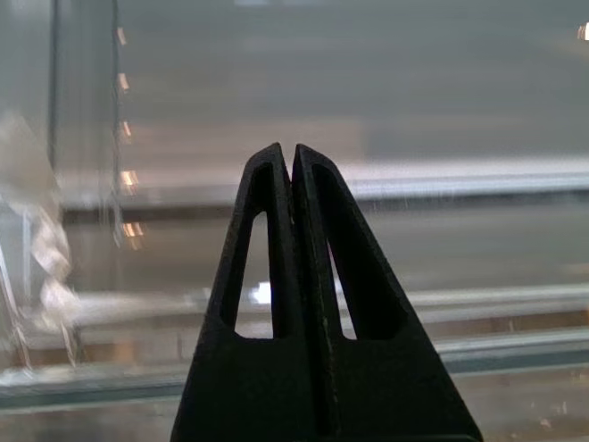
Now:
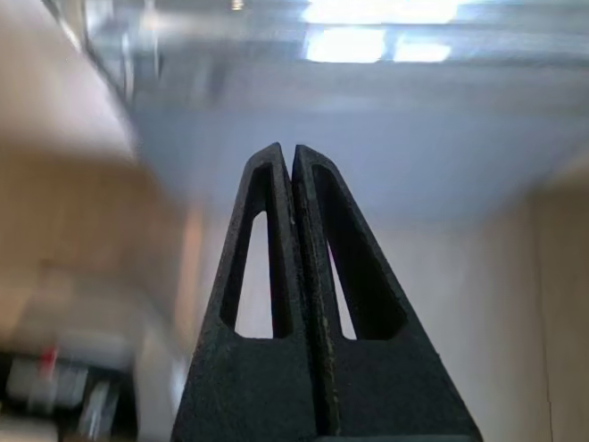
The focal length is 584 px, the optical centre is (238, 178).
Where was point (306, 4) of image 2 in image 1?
hidden
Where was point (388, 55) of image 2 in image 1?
hidden
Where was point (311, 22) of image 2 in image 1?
hidden
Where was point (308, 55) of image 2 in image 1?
hidden
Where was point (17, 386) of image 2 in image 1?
out of view
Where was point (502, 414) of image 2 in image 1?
out of view
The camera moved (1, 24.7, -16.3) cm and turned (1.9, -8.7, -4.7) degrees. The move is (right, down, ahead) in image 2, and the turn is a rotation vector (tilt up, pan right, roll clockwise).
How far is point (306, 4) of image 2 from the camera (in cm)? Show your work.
Same point in image 1: hidden, so can't triangulate
Depth ≈ 48.7 cm
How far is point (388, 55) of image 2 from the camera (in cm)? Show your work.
Same point in image 1: hidden, so can't triangulate
Depth ≈ 55.8 cm
